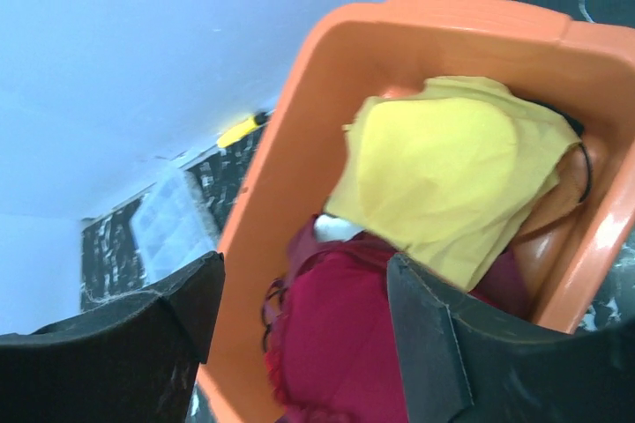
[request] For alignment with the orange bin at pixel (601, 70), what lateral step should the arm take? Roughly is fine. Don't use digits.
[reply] Right seventeen centimetres.
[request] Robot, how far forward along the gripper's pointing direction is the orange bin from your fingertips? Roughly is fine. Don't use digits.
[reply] Twelve centimetres.
